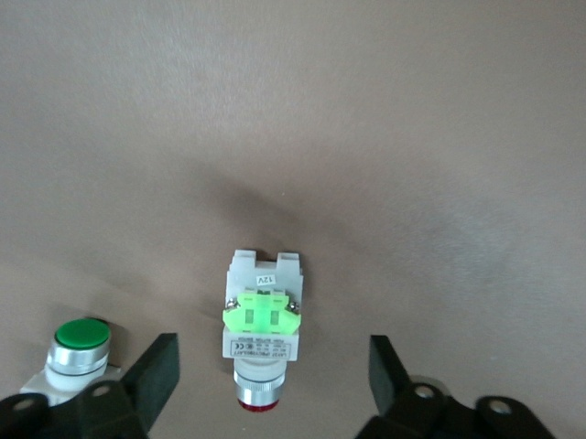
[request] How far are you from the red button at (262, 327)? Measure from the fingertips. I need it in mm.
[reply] 15 millimetres
